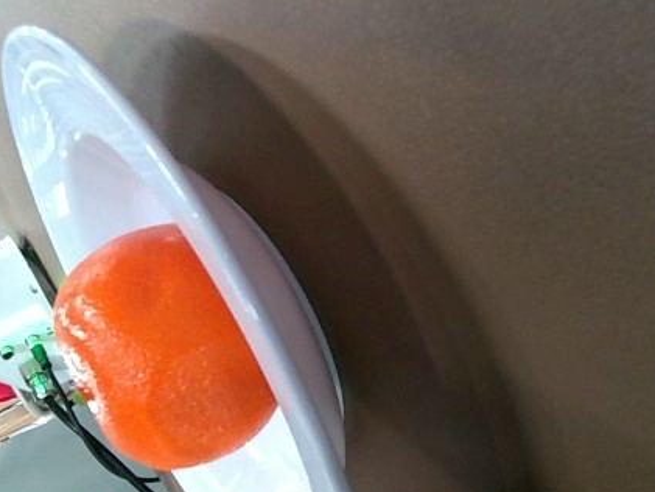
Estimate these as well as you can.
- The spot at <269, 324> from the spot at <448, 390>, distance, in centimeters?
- Looks like 4.9 centimeters.
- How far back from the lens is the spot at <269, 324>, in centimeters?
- Around 10.7 centimeters.
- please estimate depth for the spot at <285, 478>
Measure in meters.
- Around 0.213 meters.
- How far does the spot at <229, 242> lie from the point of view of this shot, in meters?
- Maybe 0.110 meters.
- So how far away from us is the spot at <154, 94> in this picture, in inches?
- About 8.0 inches.
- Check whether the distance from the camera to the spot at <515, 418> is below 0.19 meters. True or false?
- True
